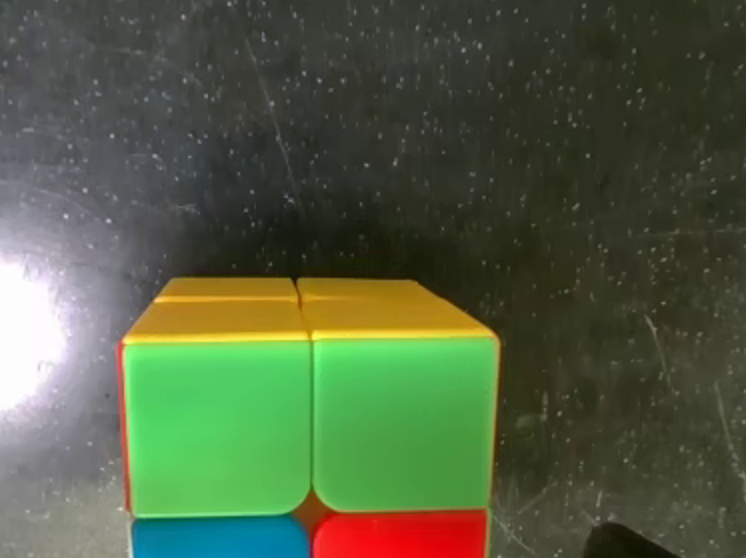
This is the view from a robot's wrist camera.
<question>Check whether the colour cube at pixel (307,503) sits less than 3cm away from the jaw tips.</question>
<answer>Yes.</answer>
